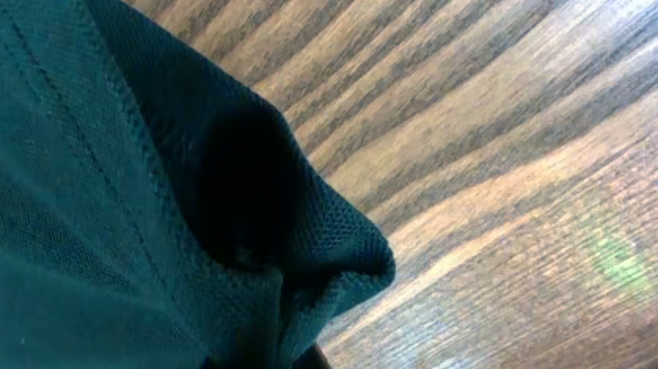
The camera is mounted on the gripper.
pixel 387,352 z distance from camera	17.0 centimetres
measured depth of pixel 244,13	10.4 centimetres
camera-nearest of pixel 335,11 and pixel 556,190	pixel 335,11
pixel 361,360 observed depth	17.2 centimetres
